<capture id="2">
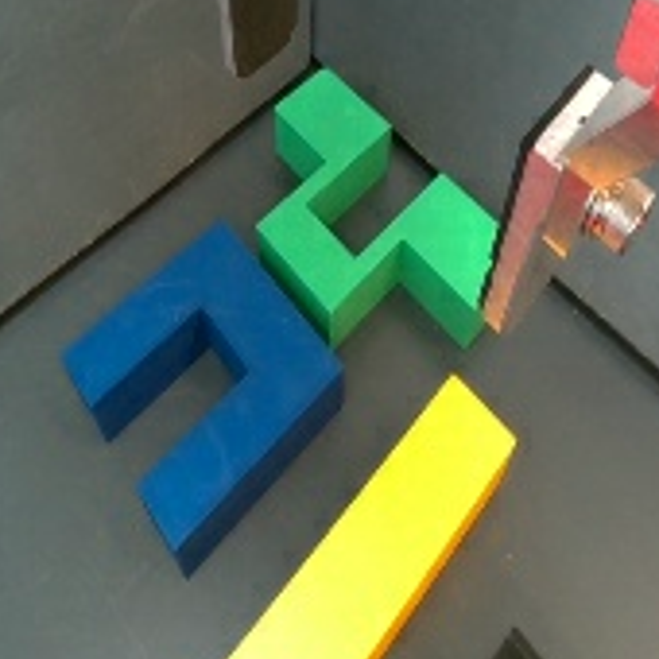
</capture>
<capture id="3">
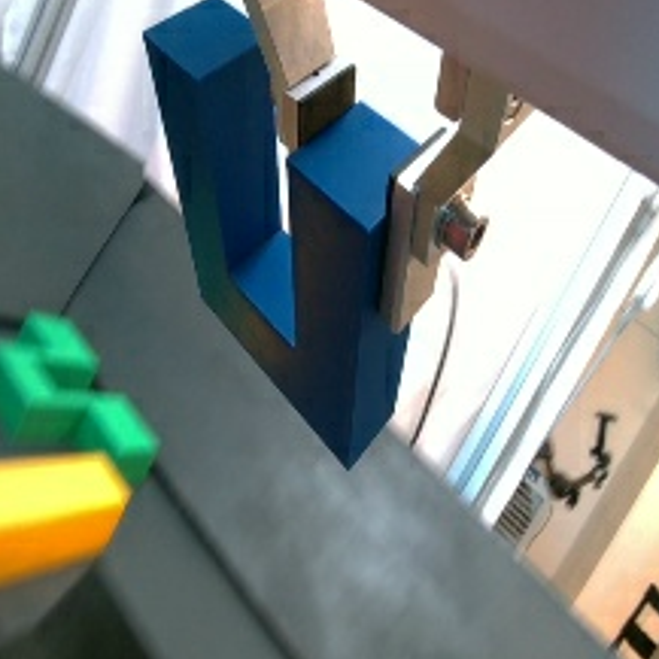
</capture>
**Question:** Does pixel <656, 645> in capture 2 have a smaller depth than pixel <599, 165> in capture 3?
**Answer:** Yep

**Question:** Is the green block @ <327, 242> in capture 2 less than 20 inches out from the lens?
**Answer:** Yep

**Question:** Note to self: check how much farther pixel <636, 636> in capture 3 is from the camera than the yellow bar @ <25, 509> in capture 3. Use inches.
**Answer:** ~87.4 inches

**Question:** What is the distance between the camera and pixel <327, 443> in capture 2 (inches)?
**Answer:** ~12.4 inches

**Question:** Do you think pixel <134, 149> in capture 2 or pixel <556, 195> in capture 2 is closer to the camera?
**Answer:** Pixel <556, 195> in capture 2

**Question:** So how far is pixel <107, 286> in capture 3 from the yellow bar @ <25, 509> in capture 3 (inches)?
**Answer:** ~12.8 inches

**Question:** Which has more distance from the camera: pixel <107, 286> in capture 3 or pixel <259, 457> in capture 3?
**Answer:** Pixel <107, 286> in capture 3

